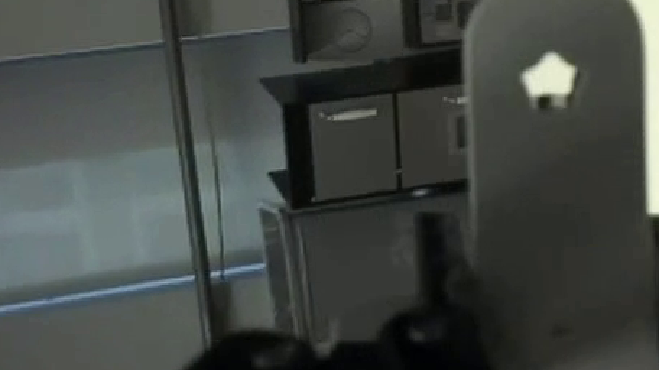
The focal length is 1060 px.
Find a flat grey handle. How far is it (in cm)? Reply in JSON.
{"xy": [560, 201], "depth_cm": 14.3}
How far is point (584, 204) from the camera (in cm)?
14.3
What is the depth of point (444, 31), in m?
2.703
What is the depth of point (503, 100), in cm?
14.1
